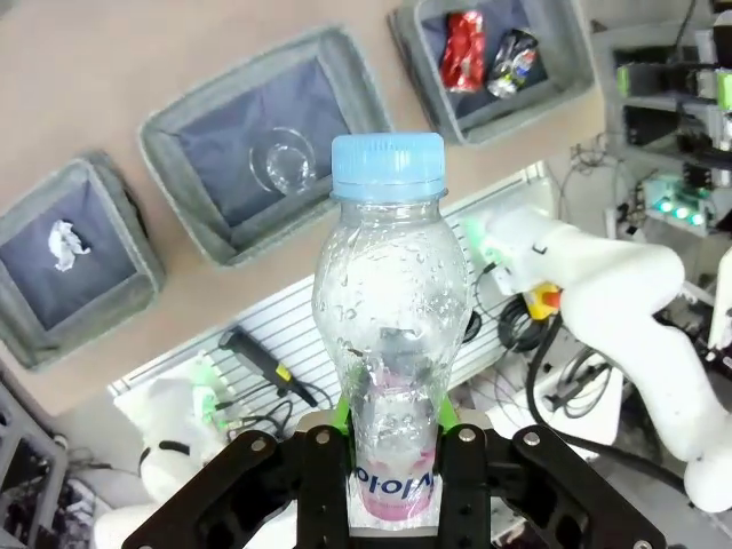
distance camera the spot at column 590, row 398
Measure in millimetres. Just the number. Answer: 1068
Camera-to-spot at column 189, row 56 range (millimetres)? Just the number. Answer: 454
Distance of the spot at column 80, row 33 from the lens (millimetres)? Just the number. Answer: 386
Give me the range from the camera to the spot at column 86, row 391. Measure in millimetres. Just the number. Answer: 580
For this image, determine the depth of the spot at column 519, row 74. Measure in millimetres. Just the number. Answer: 552
